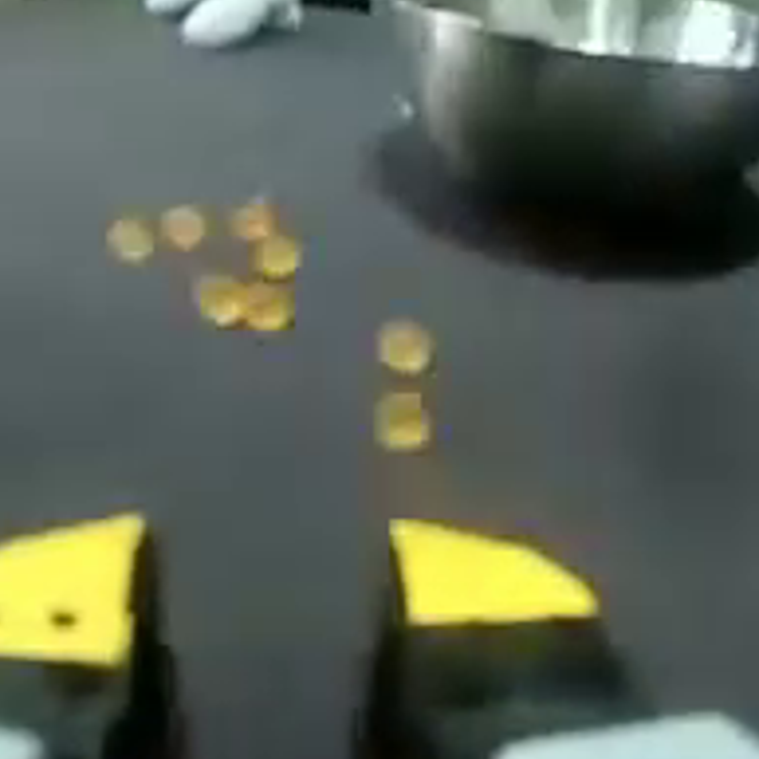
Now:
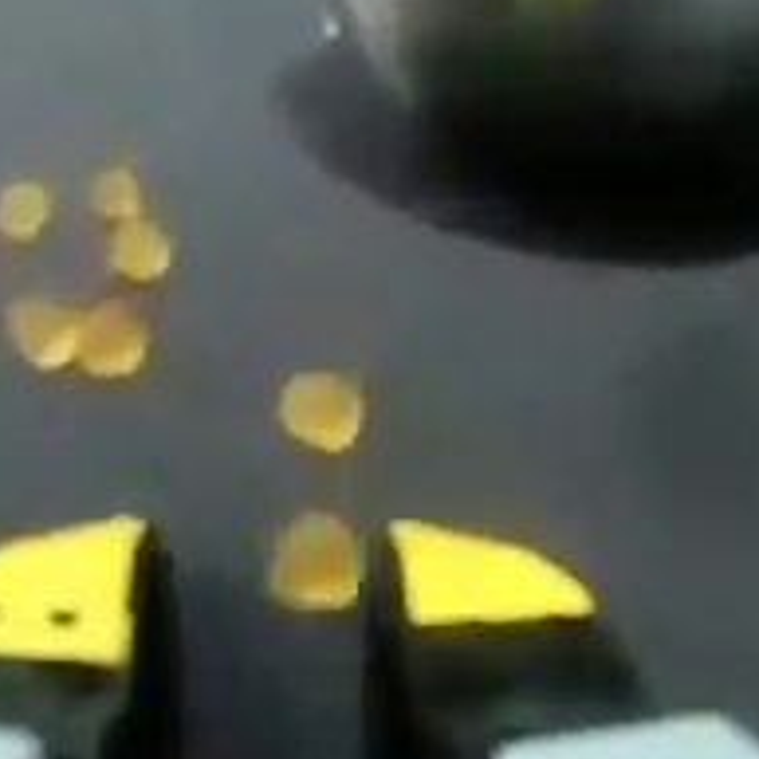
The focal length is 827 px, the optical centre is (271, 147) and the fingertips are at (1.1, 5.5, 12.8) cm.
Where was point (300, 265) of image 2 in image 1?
[389, 277]
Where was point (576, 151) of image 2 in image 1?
[588, 209]
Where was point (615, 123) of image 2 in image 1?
[618, 191]
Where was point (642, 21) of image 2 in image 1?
[631, 119]
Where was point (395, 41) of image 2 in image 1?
[454, 127]
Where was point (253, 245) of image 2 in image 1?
[344, 273]
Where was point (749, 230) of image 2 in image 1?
[738, 276]
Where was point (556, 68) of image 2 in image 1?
[570, 150]
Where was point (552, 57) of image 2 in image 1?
[566, 142]
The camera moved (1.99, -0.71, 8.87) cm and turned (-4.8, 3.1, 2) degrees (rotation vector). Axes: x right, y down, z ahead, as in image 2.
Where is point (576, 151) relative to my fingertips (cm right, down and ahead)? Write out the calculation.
Match in image 1: (588, 209)
Lens distortion: too large to triangulate
Depth by eye ≈ 21.3 cm
Right of the camera ≈ 8.2 cm
Down from the camera ≈ 0.1 cm
From the fingertips = (right, down, depth) - fingertips = (8.2, 0.1, 21.3) - (1.1, 5.5, 12.8) = (7.1, -5.4, 8.5) cm
Between the fingers? no
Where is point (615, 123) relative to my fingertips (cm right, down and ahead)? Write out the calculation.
Match in image 1: (618, 191)
Lens distortion: too large to triangulate
Depth by eye ≈ 19.4 cm
Right of the camera ≈ 8.6 cm
Down from the camera ≈ -0.6 cm
From the fingertips = (right, down, depth) - fingertips = (8.6, -0.6, 19.4) - (1.1, 5.5, 12.8) = (7.5, -6.1, 6.6) cm
Between the fingers? no
